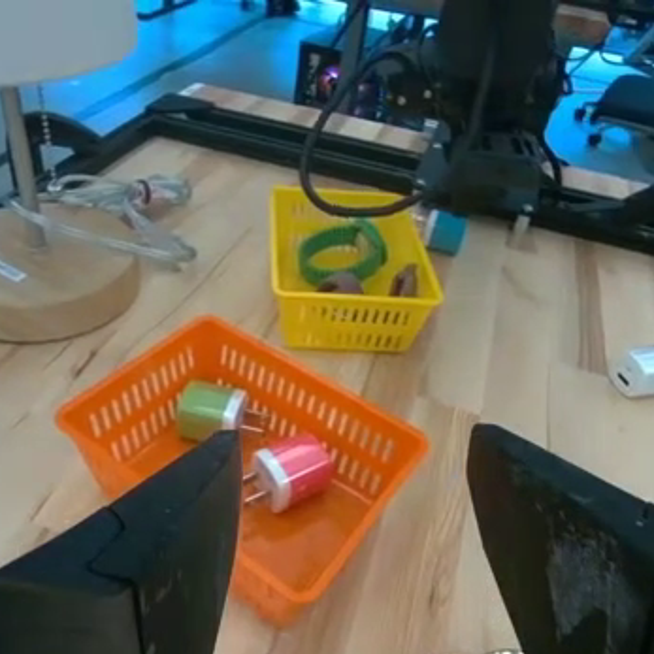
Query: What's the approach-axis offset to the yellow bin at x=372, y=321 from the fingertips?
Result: The yellow bin at x=372, y=321: 30.3 centimeters.
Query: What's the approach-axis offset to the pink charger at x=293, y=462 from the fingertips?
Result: The pink charger at x=293, y=462: 18.3 centimeters.
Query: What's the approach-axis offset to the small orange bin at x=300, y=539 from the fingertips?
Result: The small orange bin at x=300, y=539: 16.7 centimeters.
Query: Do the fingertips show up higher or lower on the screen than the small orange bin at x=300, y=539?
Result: The fingertips are higher in the image.
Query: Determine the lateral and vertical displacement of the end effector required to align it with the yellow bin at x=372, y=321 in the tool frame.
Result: Aligning the claw with the yellow bin at x=372, y=321 in the gripper's own frame takes 3.3 centimeters to the right and 7.3 centimeters down.
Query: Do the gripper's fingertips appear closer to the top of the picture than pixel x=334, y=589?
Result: Yes.
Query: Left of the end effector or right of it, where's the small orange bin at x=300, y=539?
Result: Hmm, left.
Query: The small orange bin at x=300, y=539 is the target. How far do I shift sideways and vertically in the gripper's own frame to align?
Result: The alignment correction needed for the small orange bin at x=300, y=539 in the gripper's frame is 1.4 centimeters to the left and 14.8 centimeters down.
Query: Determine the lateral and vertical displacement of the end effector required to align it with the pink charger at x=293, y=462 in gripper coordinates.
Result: The sideways and vertical offset from the gripper's axis to the pink charger at x=293, y=462 is 1.8 centimeters to the left and 11.1 centimeters down.
